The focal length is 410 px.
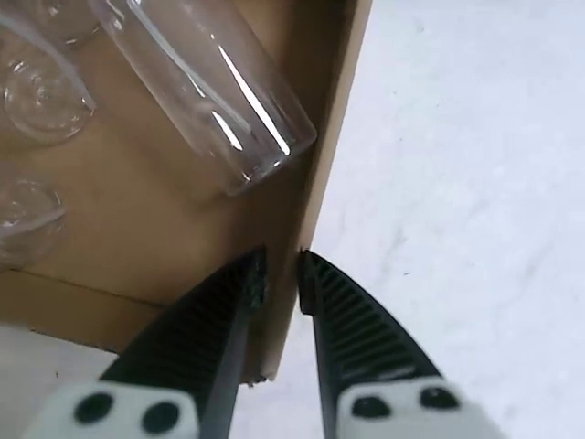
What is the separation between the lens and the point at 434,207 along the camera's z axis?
0.610ft

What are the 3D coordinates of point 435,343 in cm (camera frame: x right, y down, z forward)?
(6.5, 5.5, 18.1)

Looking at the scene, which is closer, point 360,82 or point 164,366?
point 164,366

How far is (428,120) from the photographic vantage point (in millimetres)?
189

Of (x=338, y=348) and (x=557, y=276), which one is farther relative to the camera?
(x=557, y=276)

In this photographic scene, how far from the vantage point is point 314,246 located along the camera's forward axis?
0.18 m

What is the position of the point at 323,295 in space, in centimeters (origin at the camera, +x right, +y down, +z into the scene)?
(1.0, 2.3, 11.8)

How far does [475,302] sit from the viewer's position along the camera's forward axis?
18.3 cm

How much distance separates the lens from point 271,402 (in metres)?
0.18

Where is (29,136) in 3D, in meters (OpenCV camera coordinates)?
(-0.115, -0.036, 0.186)

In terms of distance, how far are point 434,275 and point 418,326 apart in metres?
0.02

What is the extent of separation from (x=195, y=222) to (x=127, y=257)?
3.3cm

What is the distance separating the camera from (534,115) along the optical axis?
0.19 m

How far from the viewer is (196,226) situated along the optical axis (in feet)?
0.59

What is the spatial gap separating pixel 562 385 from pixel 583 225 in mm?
71

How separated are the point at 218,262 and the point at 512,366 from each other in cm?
13.5

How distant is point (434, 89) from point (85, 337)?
0.18 meters

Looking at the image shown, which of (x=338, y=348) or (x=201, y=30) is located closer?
(x=338, y=348)

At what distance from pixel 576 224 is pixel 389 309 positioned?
0.09m

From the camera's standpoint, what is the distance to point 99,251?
7.19 inches

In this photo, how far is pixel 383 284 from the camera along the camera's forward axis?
183 mm
